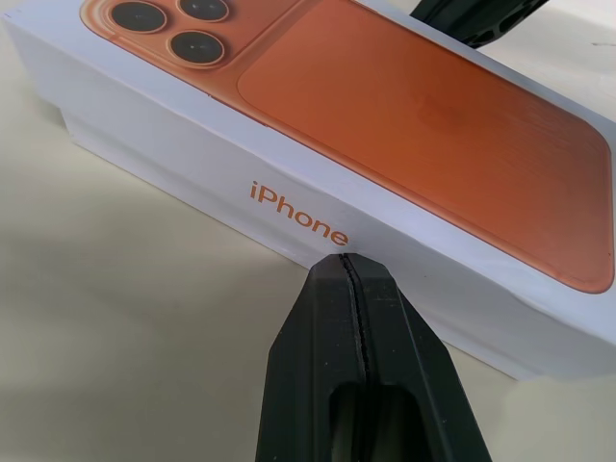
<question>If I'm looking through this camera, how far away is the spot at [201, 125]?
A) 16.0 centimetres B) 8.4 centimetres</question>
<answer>B</answer>
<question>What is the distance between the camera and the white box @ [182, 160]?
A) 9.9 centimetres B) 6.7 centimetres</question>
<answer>A</answer>
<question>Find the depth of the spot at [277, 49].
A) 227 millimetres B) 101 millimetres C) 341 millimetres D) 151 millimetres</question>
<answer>B</answer>
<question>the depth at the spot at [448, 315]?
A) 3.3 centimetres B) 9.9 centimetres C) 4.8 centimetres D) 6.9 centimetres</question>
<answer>B</answer>
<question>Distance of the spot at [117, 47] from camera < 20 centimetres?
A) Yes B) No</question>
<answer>A</answer>
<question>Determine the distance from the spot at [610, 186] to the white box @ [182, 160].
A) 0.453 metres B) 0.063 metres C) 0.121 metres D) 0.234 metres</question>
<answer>C</answer>
